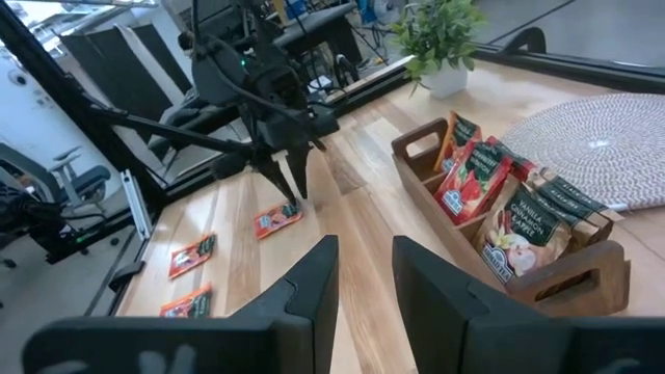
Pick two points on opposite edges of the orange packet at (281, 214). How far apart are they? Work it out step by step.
Real size ≈ 7.3 cm
Opposite edges: (255, 228), (299, 206)
Size in the image = √((299 - 255)² + (228 - 206)²) = 49 px
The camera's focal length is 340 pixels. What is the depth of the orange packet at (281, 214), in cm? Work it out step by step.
Distance = focal length × real size / size in the image = 340 × 7.3 / 49 = 50.7 cm
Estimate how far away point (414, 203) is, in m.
0.40
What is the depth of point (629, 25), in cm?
222.5
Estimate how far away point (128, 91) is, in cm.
348.2
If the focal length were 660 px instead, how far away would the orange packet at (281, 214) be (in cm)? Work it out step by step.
Distance = focal length × real size / size in the image = 660 × 7.3 / 49 = 98.3 cm
